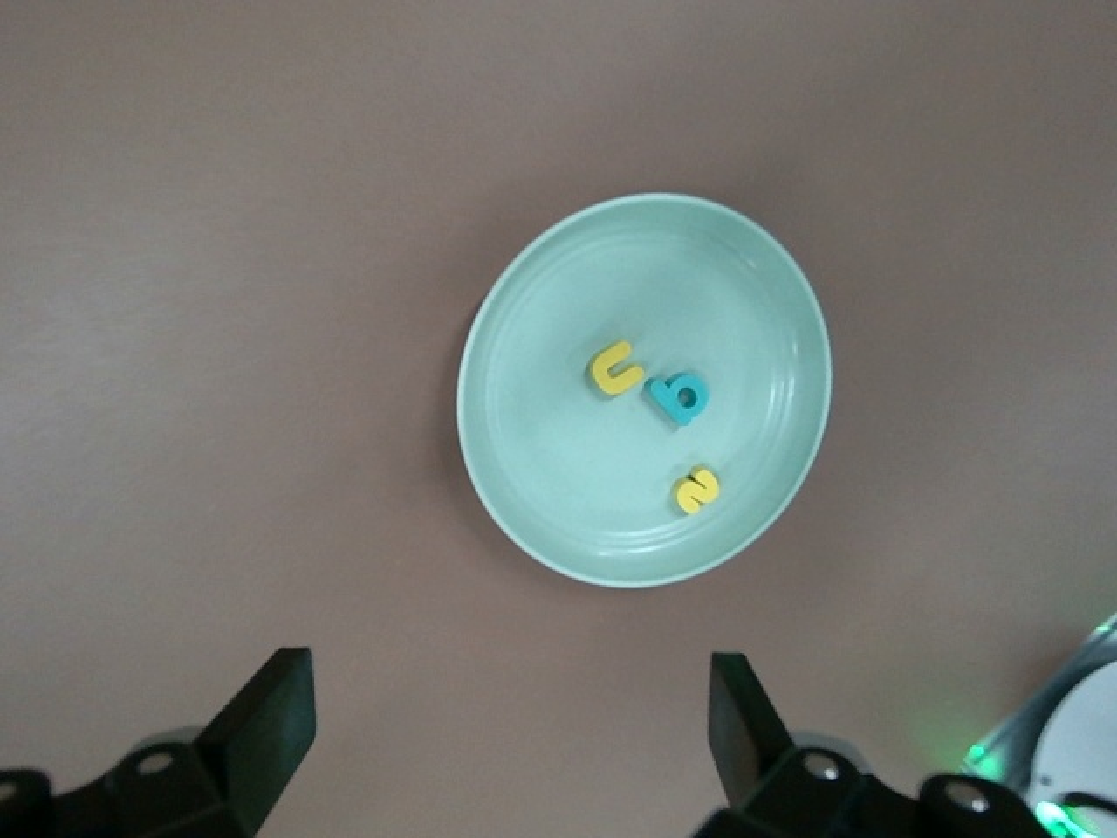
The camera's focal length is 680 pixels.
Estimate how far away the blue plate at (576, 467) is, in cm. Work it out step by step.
True size ≈ 20.0 cm
Edge pixels: (644, 196), (644, 585)
Apparent size = 585 − 196 = 389 px
Depth = focal length × true size / apparent size = 680 × 20.0 / 389 = 35.0 cm
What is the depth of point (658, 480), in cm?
37.0
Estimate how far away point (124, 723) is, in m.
0.332
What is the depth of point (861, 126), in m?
0.362
